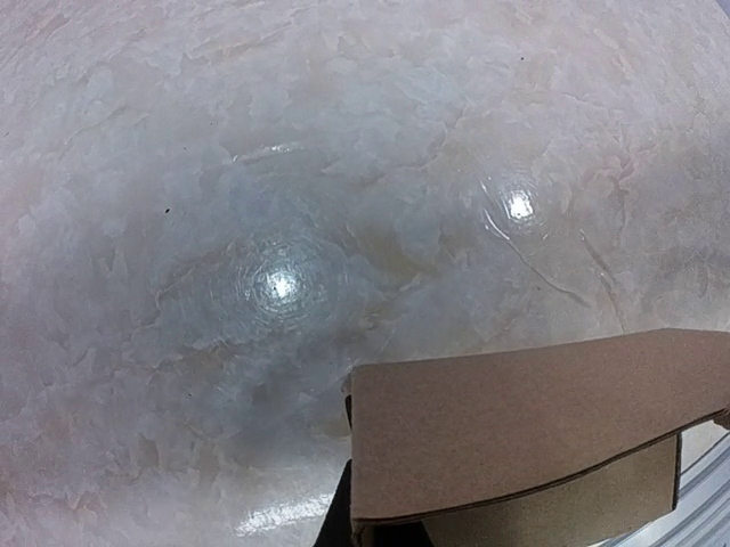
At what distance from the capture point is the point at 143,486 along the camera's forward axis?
0.599 ft

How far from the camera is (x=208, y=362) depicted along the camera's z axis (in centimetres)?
19.8

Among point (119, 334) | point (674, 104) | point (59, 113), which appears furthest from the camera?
point (674, 104)

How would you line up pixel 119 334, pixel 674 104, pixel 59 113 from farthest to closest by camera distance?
pixel 674 104
pixel 59 113
pixel 119 334

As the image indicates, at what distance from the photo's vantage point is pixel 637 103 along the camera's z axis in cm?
24.5

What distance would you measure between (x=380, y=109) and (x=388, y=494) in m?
0.214

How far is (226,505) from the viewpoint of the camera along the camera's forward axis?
0.184 m

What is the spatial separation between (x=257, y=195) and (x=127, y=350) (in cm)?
11.5

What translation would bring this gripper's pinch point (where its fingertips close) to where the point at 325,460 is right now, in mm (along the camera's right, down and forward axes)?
(-22, 46, 98)

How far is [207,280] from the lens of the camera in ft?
0.675

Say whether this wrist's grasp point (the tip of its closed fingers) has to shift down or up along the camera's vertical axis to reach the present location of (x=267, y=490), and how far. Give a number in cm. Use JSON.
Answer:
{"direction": "down", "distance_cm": 6.3}

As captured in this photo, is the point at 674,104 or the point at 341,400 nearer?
the point at 341,400

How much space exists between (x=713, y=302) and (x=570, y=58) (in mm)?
212

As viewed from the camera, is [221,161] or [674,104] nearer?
[221,161]

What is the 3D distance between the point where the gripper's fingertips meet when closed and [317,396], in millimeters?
108

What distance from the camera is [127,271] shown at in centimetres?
20.4

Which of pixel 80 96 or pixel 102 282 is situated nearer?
pixel 102 282

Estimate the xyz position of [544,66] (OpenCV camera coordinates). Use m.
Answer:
(0.128, -0.149, 0.244)

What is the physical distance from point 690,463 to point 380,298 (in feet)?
0.828

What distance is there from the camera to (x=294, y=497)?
7.38 inches

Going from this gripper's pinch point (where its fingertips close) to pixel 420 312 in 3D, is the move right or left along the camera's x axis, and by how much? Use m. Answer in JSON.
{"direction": "right", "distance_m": 0.027}

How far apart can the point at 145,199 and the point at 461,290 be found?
18.9 centimetres

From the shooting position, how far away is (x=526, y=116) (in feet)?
0.769

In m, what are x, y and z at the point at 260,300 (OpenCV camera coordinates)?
(-0.055, 0.014, 0.206)

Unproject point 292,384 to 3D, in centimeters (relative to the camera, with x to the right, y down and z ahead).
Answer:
(-3.8, 5.6, 19.9)

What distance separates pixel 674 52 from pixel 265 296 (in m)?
0.417

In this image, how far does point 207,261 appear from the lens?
0.208 metres
